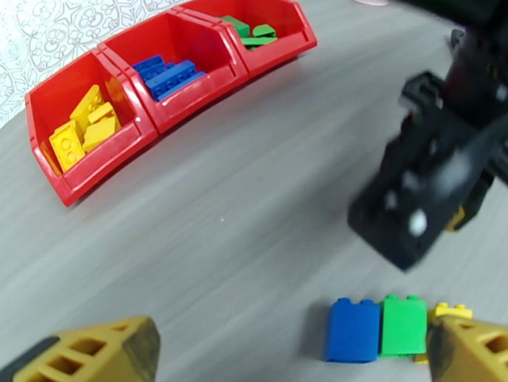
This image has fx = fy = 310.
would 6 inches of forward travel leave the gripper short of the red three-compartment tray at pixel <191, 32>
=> Yes.
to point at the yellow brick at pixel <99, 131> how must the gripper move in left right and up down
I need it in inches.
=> 7.8 to the left, 0.5 up
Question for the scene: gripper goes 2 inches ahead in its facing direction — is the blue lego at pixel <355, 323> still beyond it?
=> Yes.
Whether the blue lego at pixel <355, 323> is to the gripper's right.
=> Yes.
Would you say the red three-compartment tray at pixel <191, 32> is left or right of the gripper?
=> left
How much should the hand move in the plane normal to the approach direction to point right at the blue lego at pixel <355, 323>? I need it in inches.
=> 1.7 to the right, 2.9 down
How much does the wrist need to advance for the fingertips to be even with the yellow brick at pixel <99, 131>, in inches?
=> 8.6
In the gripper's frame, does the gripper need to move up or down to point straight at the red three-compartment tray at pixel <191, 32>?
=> up
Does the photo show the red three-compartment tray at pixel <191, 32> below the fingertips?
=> No.
